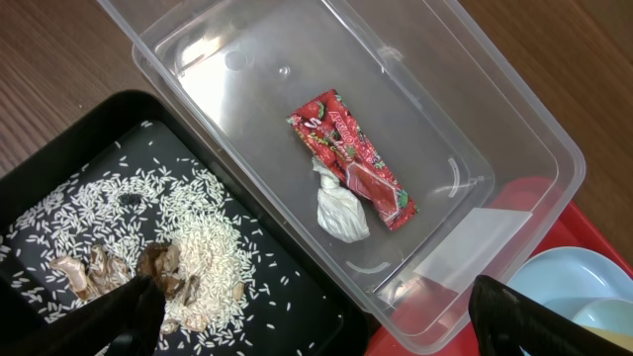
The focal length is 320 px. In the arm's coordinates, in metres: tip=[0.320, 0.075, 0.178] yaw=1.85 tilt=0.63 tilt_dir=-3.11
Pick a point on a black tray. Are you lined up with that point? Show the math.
Black tray: pixel (323, 319)
Spot straight below the gripper: (277, 249)
Gap right in the picture ≈ 0.041 m
Gap up in the picture ≈ -0.060 m
Picture right, in the arm's axes = (cos(yaw), sin(yaw)) = (cos(1.85), sin(1.85)) = (-0.276, 0.961)
Picture up, in the arm's axes = (-sin(yaw), cos(yaw)) = (-0.961, -0.276)
Move = gap right × picture right + gap up × picture up = 0.041 × (-0.276, 0.961) + (-0.060) × (-0.961, -0.276) = (0.046, 0.056) m
Goal = tip + move = (0.320, 0.075) + (0.046, 0.056) = (0.366, 0.131) m
Distance to move = √(0.046² + 0.056²) = 0.072 m
Lined up (within 0.02 m)? 0.072 ≥ 0.02, so no
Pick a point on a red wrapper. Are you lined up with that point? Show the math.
Red wrapper: pixel (323, 123)
Spot straight below the gripper: (277, 249)
Gap right in the picture ≈ 0.036 m
Gap up in the picture ≈ 0.109 m
Picture right, in the arm's axes = (cos(yaw), sin(yaw)) = (cos(1.85), sin(1.85)) = (-0.276, 0.961)
Picture up, in the arm's axes = (-sin(yaw), cos(yaw)) = (-0.961, -0.276)
Move = gap right × picture right + gap up × picture up = 0.036 × (-0.276, 0.961) + 0.109 × (-0.961, -0.276) = (-0.115, 0.005) m
Goal = tip + move = (0.320, 0.075) + (-0.115, 0.005) = (0.205, 0.080) m
Distance to move = √((-0.115)² + 0.005²) = 0.115 m
Lined up (within 0.02 m)? 0.115 ≥ 0.02, so no
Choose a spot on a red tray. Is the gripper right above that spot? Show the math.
Red tray: pixel (575, 231)
Spot straight below the gripper: (277, 249)
Gap right in the picture ≈ 0.304 m
Gap up in the picture ≈ 0.017 m
Picture right, in the arm's axes = (cos(yaw), sin(yaw)) = (cos(1.85), sin(1.85)) = (-0.276, 0.961)
Picture up, in the arm's axes = (-sin(yaw), cos(yaw)) = (-0.961, -0.276)
Move = gap right × picture right + gap up × picture up = 0.304 × (-0.276, 0.961) + 0.017 × (-0.961, -0.276) = (-0.100, 0.287) m
Goal = tip + move = (0.320, 0.075) + (-0.100, 0.287) = (0.220, 0.362) m
Distance to move = √((-0.100)² + 0.287²) = 0.304 m
Lined up (within 0.02 m)? 0.304 ≥ 0.02, so no
